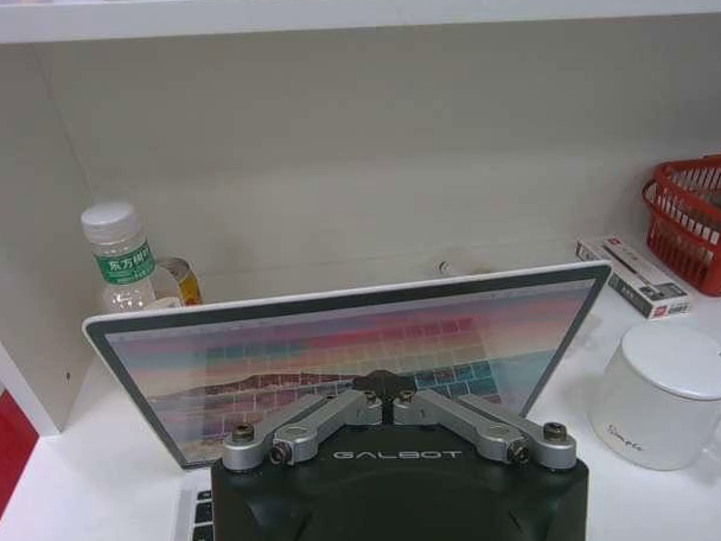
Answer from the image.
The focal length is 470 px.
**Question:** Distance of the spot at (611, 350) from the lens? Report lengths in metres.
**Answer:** Roughly 0.499 m from the viewpoint.

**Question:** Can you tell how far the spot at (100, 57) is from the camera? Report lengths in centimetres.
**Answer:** The depth is 46.0 cm.

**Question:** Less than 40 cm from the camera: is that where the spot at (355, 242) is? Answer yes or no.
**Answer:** no

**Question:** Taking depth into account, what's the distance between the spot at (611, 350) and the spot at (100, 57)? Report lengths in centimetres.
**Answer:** approx 60.5 cm

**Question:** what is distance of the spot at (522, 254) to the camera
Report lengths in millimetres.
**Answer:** Close to 653 mm.

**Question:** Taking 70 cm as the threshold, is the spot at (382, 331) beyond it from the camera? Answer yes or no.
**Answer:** no

